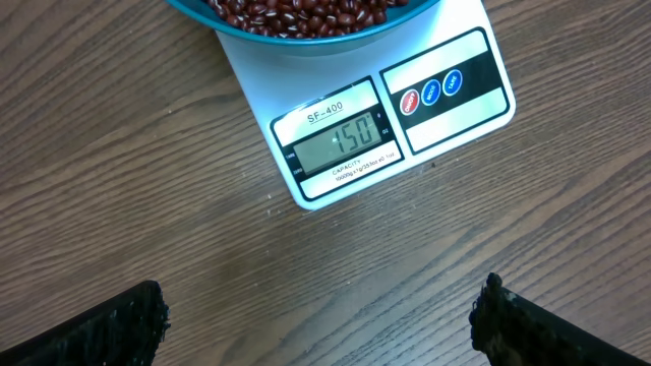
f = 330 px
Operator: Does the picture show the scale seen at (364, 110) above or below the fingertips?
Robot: above
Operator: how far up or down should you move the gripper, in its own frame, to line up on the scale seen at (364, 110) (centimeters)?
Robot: up: 2.3 centimeters
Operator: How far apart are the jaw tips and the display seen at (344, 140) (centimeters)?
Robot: ~12.6 centimeters
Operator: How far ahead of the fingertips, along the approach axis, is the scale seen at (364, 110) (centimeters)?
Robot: ~13.1 centimeters
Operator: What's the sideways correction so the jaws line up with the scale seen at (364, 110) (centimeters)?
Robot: right: 2.4 centimeters
